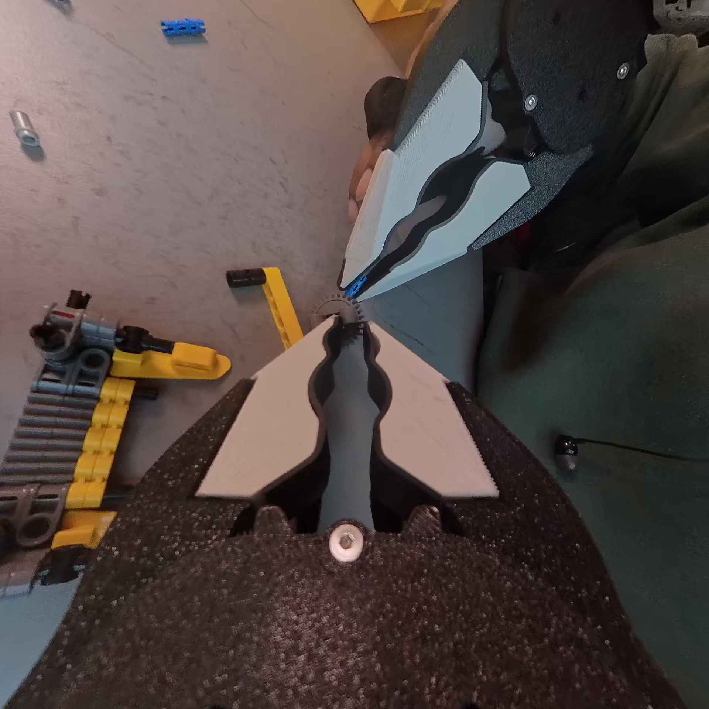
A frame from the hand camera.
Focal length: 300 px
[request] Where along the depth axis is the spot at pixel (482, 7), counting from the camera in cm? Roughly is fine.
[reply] 11
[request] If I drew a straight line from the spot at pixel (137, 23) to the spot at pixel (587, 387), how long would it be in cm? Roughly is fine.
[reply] 31
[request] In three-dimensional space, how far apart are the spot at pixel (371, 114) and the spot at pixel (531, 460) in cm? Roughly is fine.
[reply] 27
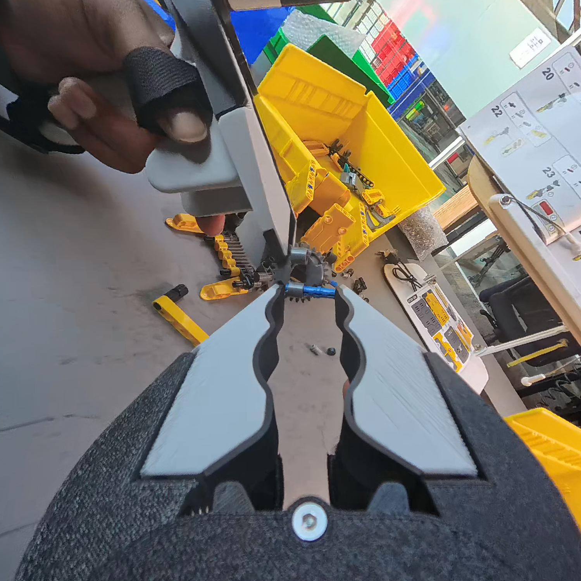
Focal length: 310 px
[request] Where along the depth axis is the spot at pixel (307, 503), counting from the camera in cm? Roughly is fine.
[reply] 5
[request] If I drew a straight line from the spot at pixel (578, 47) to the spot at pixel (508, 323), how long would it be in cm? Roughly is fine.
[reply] 359
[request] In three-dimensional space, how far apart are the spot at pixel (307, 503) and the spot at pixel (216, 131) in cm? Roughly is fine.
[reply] 15
